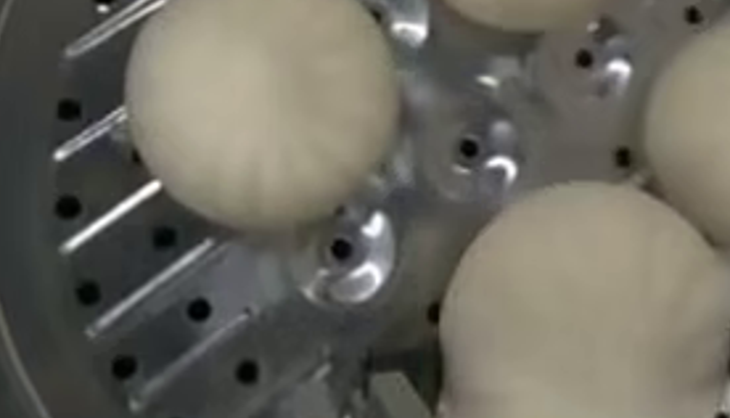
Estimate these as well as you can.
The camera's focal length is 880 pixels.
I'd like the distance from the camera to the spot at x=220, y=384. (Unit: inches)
10.5
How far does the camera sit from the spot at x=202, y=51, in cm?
23.1
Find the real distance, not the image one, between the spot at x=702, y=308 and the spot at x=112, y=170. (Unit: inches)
6.7
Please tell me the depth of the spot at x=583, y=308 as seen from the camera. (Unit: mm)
226
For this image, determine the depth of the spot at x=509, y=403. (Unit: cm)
22.9
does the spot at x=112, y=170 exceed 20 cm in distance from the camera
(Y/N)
Y.
